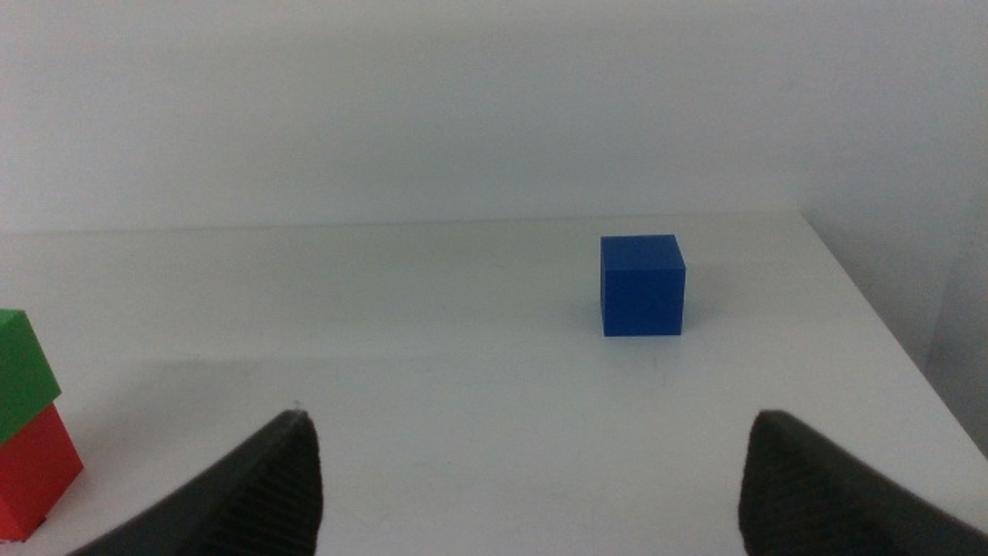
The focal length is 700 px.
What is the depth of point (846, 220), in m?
0.61
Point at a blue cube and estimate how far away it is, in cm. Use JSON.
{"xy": [644, 284], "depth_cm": 43.4}
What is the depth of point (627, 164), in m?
0.61
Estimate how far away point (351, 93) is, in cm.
59.6
